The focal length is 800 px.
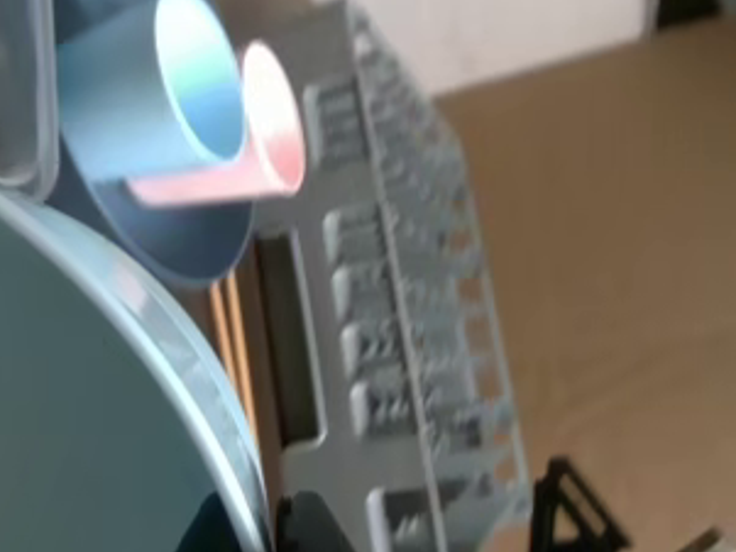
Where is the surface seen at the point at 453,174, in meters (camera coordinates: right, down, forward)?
(0.104, -0.128, 1.020)

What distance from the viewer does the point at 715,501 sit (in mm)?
1048

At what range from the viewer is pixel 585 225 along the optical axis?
113.0cm

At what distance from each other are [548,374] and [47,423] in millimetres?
1047

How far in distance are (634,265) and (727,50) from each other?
1.017ft

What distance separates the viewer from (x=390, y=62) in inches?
28.05

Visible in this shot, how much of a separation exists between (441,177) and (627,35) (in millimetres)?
361

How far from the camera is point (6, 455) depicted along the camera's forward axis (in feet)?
0.403

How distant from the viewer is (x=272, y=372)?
56.0 centimetres

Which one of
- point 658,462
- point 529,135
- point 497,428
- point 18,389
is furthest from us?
point 529,135

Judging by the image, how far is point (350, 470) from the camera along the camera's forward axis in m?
0.535

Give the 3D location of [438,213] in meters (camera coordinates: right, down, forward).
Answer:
(0.080, -0.074, 0.953)

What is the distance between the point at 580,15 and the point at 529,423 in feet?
1.780

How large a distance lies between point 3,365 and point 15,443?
0.014m

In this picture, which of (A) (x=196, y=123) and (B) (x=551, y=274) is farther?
(B) (x=551, y=274)

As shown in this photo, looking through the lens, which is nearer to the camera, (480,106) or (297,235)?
(297,235)

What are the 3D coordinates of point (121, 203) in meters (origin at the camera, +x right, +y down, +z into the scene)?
(-0.126, -0.037, 0.393)

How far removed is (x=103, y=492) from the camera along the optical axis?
0.121 meters

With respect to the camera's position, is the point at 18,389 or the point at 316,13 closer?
the point at 18,389

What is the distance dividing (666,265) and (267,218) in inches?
27.58

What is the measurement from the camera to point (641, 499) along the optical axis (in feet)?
3.512

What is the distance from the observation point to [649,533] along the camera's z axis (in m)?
1.063

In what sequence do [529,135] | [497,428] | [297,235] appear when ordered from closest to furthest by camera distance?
[297,235] < [497,428] < [529,135]
